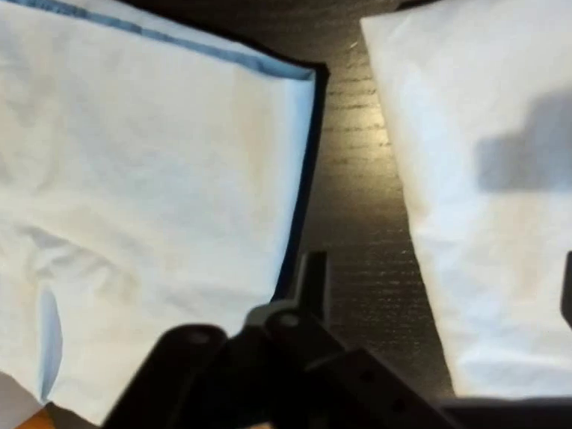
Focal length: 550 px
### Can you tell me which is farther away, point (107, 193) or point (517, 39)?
point (107, 193)

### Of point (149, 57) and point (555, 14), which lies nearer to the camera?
point (555, 14)

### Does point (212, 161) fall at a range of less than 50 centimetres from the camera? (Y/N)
Y

